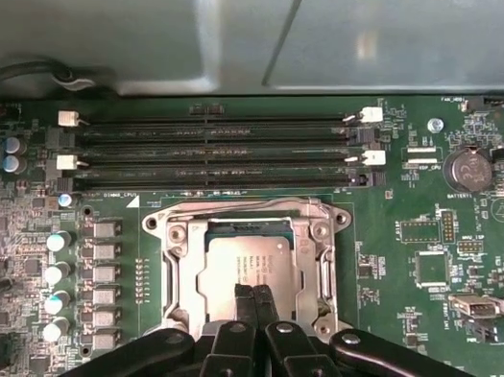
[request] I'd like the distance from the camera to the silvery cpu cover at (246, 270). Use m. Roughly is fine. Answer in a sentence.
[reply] The silvery cpu cover at (246, 270) appears at a camera distance of 0.18 m.
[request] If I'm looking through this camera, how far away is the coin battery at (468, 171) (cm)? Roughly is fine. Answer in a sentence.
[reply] The z-distance from the camera to the coin battery at (468, 171) is 19 cm.
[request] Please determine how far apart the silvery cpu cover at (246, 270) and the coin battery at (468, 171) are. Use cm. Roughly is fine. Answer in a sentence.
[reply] The distance separating the silvery cpu cover at (246, 270) and the coin battery at (468, 171) is roughly 12 cm.
